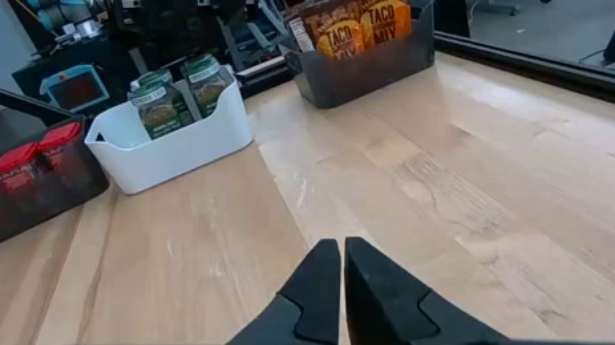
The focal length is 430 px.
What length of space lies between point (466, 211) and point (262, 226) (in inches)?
6.83

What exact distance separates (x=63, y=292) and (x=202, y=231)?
14.1 cm

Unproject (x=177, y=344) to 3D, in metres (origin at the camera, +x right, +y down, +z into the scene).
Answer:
(-0.090, 0.120, 0.294)

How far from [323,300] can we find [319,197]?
1.087 ft

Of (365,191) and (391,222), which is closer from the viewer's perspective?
(391,222)

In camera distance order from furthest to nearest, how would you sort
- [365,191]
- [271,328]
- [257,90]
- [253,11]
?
[257,90], [253,11], [365,191], [271,328]

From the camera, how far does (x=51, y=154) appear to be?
52.5cm

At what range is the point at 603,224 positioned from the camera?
0.901ft

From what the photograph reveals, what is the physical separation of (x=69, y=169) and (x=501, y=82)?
0.528 meters

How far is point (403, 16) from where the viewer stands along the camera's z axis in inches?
22.58

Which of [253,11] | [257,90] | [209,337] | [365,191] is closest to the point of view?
[209,337]

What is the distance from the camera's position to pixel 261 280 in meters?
0.326

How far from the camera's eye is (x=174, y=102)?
0.512 meters

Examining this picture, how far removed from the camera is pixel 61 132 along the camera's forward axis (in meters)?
0.559

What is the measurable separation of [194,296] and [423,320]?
11.74 inches

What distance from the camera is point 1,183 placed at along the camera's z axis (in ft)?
1.664

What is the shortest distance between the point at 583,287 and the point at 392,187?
167mm

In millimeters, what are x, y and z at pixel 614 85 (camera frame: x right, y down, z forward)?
(270, -76, 385)

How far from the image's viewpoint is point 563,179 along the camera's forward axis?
32.1cm

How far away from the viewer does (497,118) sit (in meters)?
0.424

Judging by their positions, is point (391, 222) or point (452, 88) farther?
point (452, 88)

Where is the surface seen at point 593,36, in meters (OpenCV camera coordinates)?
(1.716, -0.818, 2.630)

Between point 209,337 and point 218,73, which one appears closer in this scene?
point 209,337
